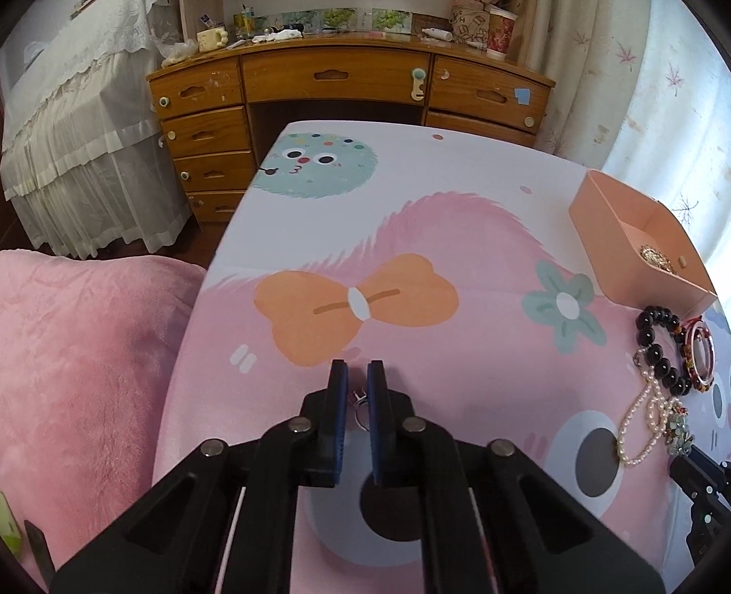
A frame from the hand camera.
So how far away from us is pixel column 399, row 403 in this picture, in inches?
Around 3.6 inches.
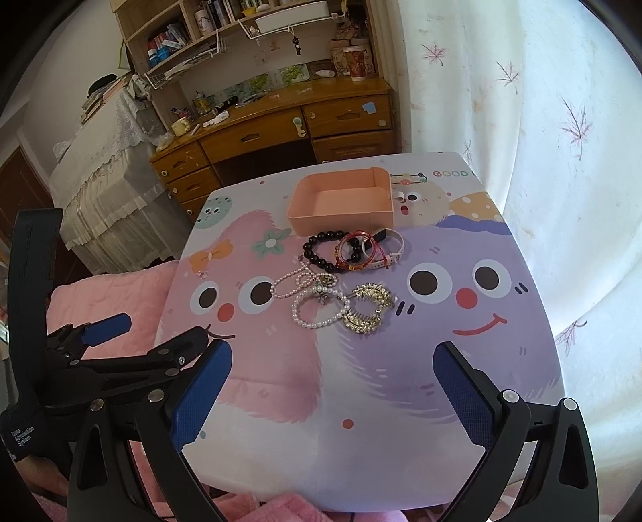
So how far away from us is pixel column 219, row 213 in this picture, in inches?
Around 21.5 inches.
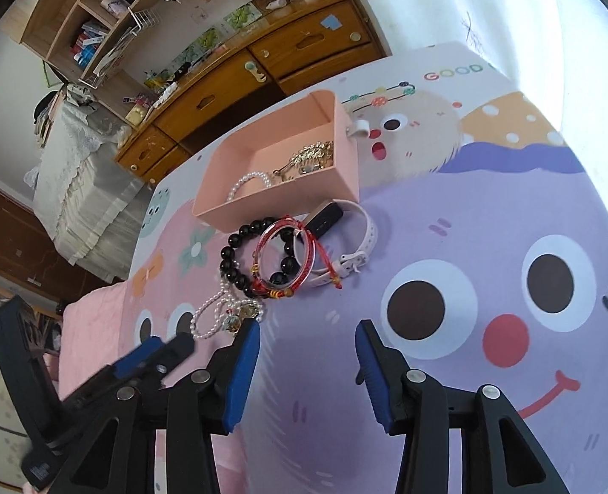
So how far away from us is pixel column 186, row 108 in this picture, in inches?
Around 31.6 inches.
